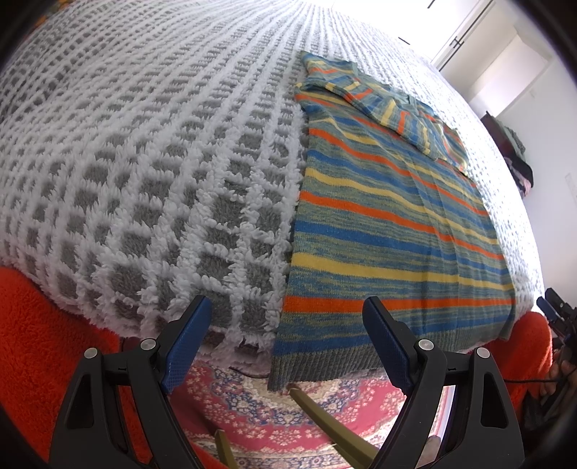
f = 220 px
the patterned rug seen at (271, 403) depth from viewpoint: 19in
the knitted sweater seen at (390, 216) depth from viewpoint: 7in
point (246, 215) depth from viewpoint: 6in
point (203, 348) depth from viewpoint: 5in
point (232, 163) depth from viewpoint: 6in
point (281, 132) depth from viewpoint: 8in
